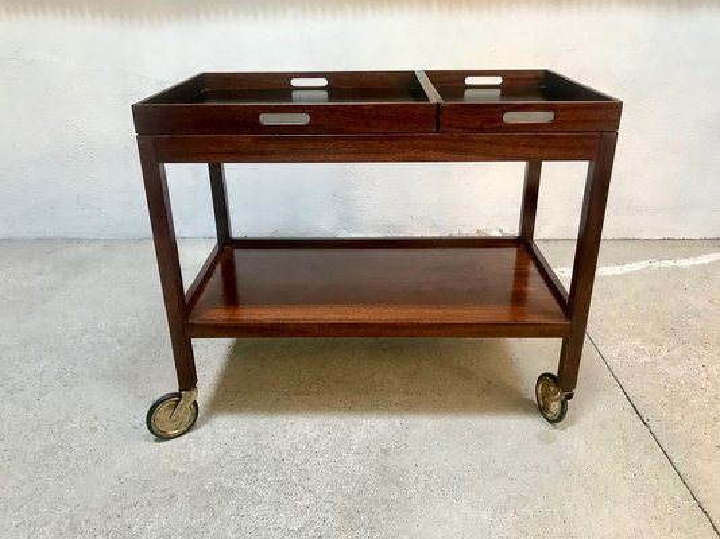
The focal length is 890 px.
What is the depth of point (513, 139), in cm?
141.0
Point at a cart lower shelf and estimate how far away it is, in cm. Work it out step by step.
Position in the image: (376, 290)
Opposite edges: (190, 290), (557, 293)
Apparent size = sqrt((557 - 190)^2 + (293 - 290)^2) = 367 px
Actual size ≈ 69.8 cm
Depth = focal length * actual size / apparent size = 890 * 69.8 / 367 = 169.3 cm
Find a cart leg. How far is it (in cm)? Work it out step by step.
Position in the image: (587, 262)
Opposite edges: (565, 396), (608, 132)
Apparent size = sqrt((608 - 565)^2 + (396 - 132)^2) = 267 px
Actual size ≈ 44.9 cm
Depth = focal length * actual size / apparent size = 890 * 44.9 / 267 = 149.7 cm
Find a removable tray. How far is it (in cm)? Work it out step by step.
Position in the image: (289, 104)
Opposite edges: (132, 109), (432, 101)
Apparent size = sqrt((432 - 132)^2 + (109 - 101)^2) = 300 px
Actual size ≈ 47.6 cm
Depth = focal length * actual size / apparent size = 890 * 47.6 / 300 = 141.2 cm
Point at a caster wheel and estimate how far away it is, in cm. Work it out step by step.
Position in the image: (167, 417)
Opposite edges: (147, 423), (197, 410)
Apparent size = sqrt((197 - 147)^2 + (423 - 410)^2) = 52 px
Actual size ≈ 9.2 cm
Depth = focal length * actual size / apparent size = 890 * 9.2 / 52 = 157.5 cm
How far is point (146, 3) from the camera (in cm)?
212.8
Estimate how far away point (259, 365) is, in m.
1.786
